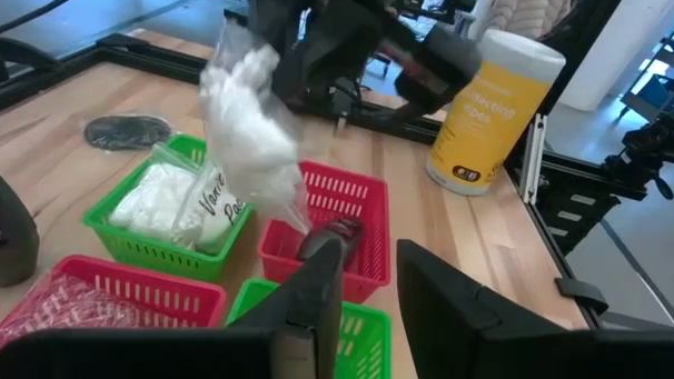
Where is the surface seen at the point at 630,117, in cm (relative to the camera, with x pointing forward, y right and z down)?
(376.3, 312.5, -77.0)

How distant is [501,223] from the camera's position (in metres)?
0.505

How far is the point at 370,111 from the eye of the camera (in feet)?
2.157

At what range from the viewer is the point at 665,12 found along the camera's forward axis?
3180mm

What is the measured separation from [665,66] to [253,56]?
14.969 feet

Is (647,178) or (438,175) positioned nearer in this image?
(438,175)

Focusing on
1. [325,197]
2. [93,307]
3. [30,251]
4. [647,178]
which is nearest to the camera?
[93,307]

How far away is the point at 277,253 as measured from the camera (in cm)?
36.4

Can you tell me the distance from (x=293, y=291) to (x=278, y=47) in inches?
6.20

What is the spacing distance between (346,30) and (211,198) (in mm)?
174

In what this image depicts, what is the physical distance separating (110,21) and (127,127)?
120.49 inches

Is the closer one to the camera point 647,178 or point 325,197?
point 325,197

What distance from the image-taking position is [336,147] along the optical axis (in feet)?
1.844

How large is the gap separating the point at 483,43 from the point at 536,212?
27.1 centimetres

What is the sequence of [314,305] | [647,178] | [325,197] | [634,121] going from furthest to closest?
[634,121] → [647,178] → [325,197] → [314,305]

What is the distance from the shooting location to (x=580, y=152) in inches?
111.79

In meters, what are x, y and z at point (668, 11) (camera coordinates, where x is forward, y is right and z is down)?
(3.248, 3.041, -1.629)

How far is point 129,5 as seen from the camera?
3215 millimetres

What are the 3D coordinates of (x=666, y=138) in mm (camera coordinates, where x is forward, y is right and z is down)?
(583, 545, -84)

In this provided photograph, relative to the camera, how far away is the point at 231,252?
35.7cm

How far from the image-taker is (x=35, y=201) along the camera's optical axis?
0.349m

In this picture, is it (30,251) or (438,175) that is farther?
(438,175)

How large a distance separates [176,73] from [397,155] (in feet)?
1.306
